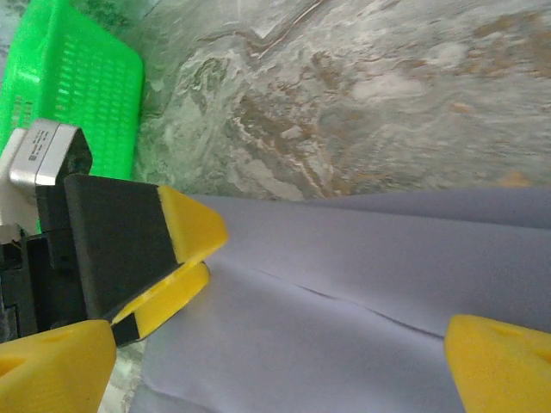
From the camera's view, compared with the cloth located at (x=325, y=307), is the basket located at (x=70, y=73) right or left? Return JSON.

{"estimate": "left"}

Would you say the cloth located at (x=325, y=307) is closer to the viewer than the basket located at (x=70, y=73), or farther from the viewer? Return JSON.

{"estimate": "closer"}

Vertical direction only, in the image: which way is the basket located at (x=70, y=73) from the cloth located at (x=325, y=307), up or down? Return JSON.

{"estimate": "up"}

